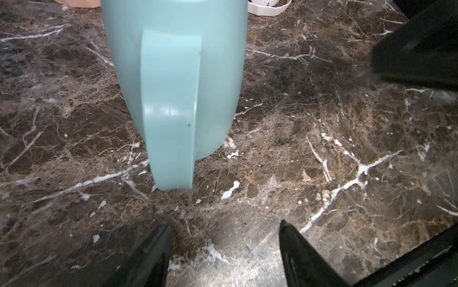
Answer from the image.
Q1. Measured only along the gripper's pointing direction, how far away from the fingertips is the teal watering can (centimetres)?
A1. 2.1cm.

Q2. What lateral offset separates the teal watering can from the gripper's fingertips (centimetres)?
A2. Left: 2.2cm.

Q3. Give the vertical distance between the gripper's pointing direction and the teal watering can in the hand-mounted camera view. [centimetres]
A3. Up: 9.1cm.

